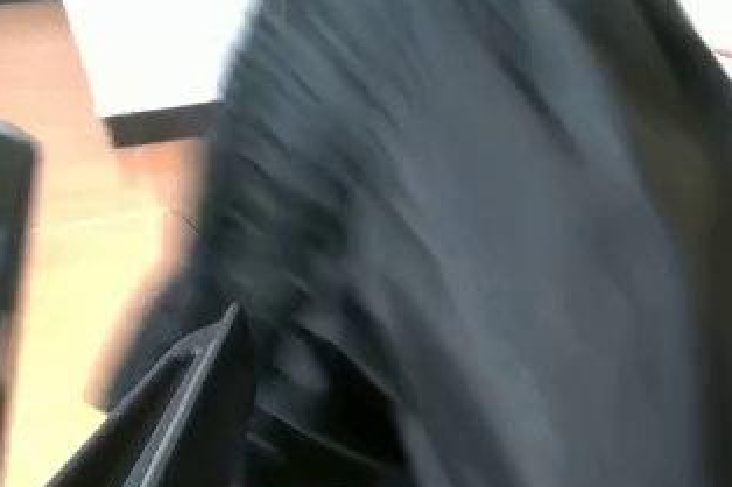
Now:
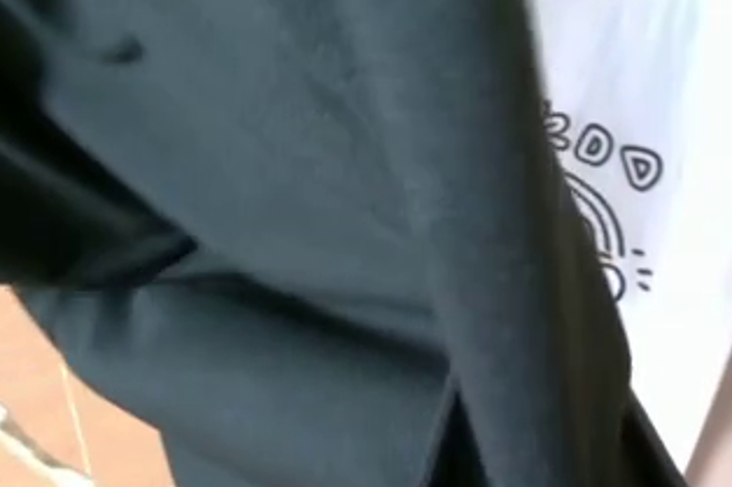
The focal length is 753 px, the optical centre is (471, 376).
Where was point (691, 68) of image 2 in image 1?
out of view
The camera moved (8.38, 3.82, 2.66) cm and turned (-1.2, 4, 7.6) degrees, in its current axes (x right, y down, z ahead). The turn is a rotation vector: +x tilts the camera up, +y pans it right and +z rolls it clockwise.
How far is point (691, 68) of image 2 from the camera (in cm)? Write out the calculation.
In image 1: out of view, so can't triangulate
Estimated depth ~ 48.4 cm
